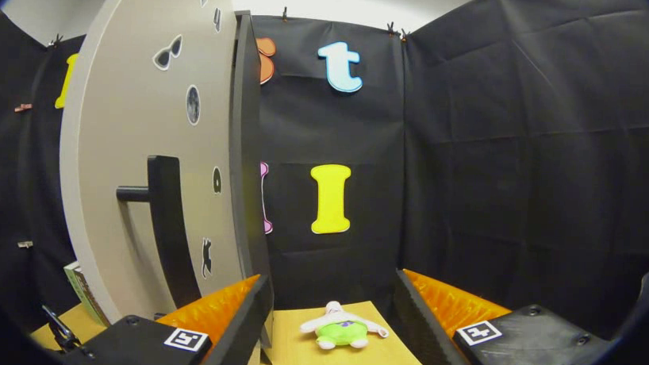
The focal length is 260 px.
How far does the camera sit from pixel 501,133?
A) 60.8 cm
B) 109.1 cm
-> A
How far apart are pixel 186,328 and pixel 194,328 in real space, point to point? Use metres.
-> 0.004 m
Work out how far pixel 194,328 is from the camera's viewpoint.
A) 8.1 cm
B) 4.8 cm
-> A
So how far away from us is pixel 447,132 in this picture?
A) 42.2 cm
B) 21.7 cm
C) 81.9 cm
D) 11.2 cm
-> C
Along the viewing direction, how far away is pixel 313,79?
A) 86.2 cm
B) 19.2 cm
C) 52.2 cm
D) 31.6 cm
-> A
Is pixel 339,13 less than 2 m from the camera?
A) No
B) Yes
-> B
